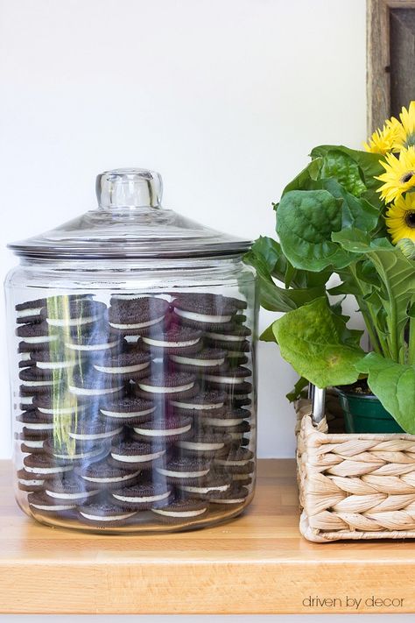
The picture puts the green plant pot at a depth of 83 cm.
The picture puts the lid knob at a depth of 86 cm.
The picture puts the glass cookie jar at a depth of 80 cm.
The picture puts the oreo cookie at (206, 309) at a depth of 81 cm.
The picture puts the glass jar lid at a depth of 83 cm.
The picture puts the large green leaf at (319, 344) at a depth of 81 cm.
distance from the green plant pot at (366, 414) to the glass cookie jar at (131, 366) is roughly 17 cm
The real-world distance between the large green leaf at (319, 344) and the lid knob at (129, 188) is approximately 19 cm.
